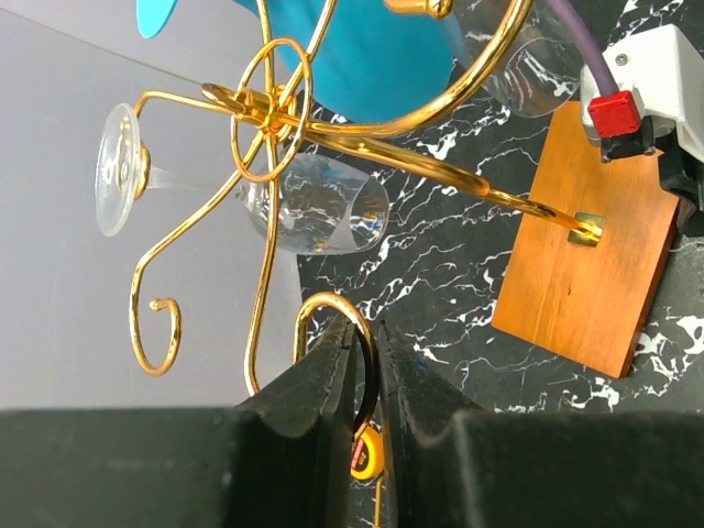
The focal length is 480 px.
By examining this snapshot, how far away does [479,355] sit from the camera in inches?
18.42

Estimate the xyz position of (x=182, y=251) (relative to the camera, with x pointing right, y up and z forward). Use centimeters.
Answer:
(-21.7, 1.6, 62.0)

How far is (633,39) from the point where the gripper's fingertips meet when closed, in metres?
0.205

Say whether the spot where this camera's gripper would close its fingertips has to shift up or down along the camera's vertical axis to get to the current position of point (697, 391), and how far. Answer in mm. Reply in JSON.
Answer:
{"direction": "down", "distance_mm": 73}

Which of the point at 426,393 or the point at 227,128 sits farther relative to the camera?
the point at 227,128

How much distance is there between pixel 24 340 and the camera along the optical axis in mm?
479

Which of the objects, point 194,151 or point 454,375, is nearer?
point 454,375

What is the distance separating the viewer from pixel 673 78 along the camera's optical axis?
21.3cm

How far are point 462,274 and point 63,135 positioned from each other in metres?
0.488

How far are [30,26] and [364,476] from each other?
0.665 m

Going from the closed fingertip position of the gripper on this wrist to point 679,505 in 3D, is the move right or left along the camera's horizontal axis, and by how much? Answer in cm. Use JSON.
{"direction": "right", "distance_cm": 1.6}

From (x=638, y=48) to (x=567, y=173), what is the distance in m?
0.188

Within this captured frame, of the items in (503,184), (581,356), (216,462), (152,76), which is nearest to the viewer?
(216,462)

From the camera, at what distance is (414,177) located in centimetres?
55.9

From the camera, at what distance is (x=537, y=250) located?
418mm

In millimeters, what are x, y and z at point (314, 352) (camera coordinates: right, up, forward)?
(-9, -20, 110)

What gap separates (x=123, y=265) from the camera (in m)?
0.566

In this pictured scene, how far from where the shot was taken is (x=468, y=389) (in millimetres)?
474

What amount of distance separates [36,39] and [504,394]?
670mm

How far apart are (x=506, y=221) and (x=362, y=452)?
30.7 centimetres

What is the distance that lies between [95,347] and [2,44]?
0.364 meters

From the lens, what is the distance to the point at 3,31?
1.851 feet

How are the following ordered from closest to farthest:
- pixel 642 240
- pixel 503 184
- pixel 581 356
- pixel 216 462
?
1. pixel 216 462
2. pixel 642 240
3. pixel 581 356
4. pixel 503 184

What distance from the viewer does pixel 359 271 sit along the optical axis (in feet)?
2.014

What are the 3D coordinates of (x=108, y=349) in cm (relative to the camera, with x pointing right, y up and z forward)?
(-26.3, -9.3, 52.4)

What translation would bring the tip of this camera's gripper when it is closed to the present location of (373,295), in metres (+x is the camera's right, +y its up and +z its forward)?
(0.023, -0.020, 0.441)

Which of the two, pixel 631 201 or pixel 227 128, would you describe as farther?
pixel 227 128
